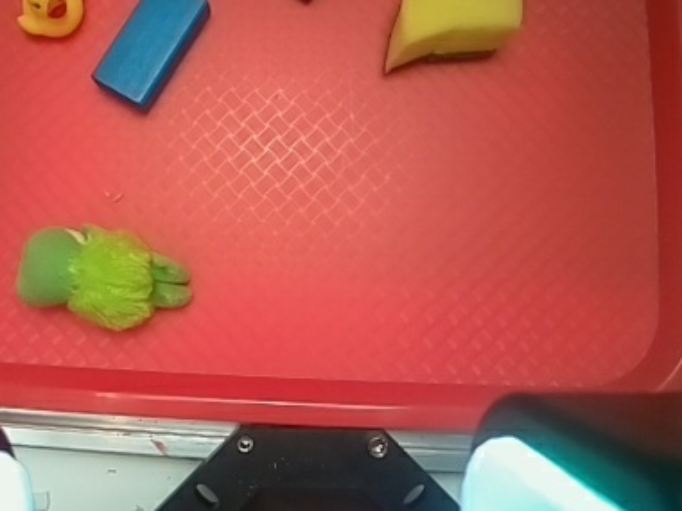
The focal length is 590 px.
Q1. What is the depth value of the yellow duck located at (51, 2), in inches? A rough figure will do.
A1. Its depth is about 12in.

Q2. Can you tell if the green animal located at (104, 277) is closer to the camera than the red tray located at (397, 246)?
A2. Yep.

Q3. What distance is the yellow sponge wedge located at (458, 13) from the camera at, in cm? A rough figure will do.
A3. About 32cm from the camera.

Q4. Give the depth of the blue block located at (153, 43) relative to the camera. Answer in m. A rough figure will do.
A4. Estimated at 0.30m.

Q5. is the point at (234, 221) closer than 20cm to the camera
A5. Nope.

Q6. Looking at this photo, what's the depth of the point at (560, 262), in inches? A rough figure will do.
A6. Close to 14in.

